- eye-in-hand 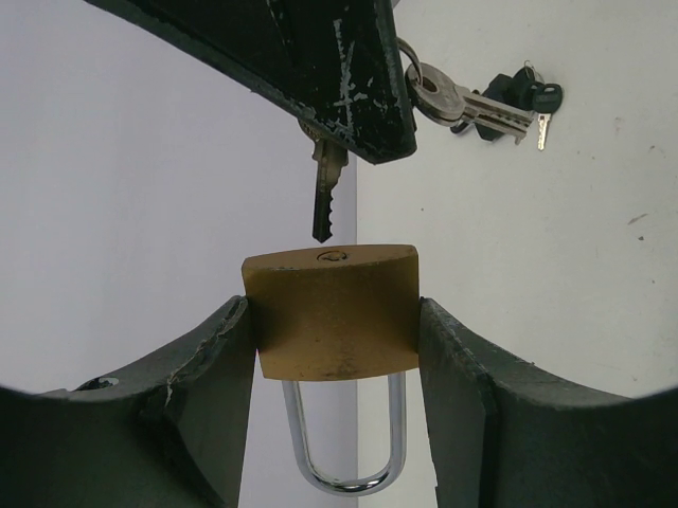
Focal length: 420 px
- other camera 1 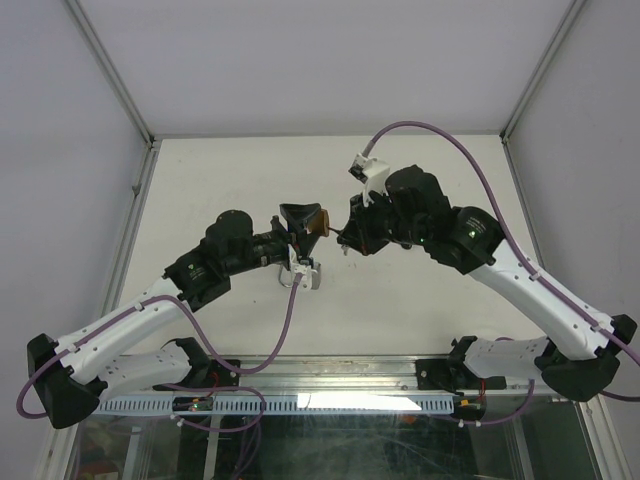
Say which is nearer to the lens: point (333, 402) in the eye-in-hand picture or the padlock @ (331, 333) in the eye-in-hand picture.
the padlock @ (331, 333) in the eye-in-hand picture
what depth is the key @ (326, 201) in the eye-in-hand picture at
11.5 centimeters
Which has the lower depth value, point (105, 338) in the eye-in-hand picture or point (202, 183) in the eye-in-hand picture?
point (105, 338) in the eye-in-hand picture
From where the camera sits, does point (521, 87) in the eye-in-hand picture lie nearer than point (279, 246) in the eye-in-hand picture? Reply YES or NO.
YES
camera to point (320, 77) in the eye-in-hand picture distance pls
9.7 centimeters
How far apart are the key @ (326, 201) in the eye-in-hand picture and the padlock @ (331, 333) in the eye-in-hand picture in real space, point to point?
4.0 centimeters
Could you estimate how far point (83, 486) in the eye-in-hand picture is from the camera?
5.2 centimeters
